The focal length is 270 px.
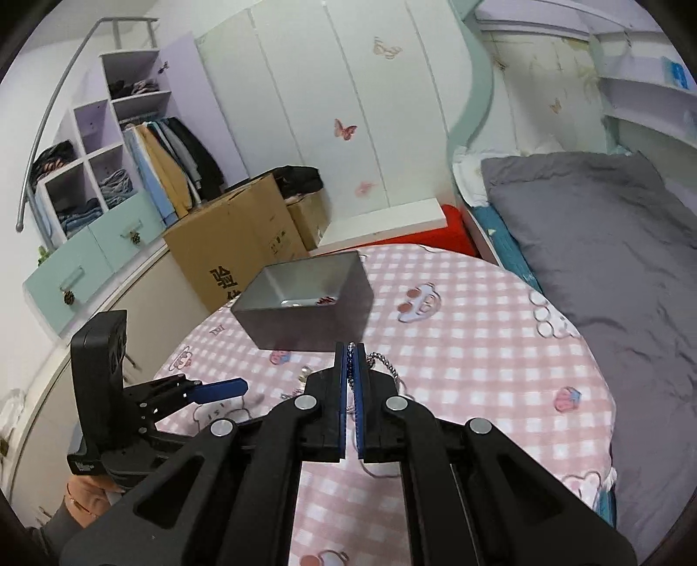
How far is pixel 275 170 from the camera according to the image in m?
1.14

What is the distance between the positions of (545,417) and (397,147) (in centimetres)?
137.1

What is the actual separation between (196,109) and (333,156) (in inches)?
34.47

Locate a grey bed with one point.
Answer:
(610,244)

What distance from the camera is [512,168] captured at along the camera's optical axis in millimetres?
918

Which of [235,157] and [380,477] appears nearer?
[380,477]

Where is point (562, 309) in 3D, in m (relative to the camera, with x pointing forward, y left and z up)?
(0.453, -0.475, -0.057)

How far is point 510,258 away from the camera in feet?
2.35

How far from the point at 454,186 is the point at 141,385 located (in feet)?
4.89

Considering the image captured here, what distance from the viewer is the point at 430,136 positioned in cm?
117.7

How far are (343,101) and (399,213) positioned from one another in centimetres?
65.7

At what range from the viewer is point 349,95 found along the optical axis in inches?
43.76

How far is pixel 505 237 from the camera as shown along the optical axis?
794mm

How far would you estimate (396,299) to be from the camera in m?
0.32

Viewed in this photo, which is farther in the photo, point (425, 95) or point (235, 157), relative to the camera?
point (235, 157)

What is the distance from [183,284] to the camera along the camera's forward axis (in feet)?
3.36

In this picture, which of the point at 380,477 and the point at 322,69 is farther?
the point at 322,69

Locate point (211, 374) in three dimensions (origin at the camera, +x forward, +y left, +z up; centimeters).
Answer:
(30.8, 17.8, -11.9)
